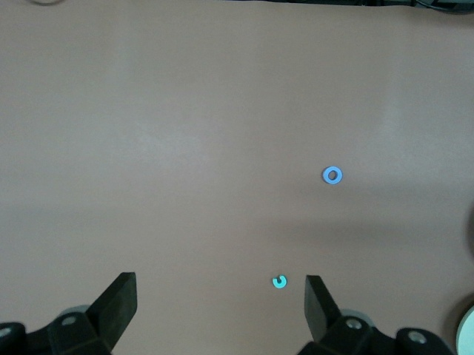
(1) Are my finger tips less than 100 cm off from the small teal letter @ (279,281)? Return a boolean.
Solution: true
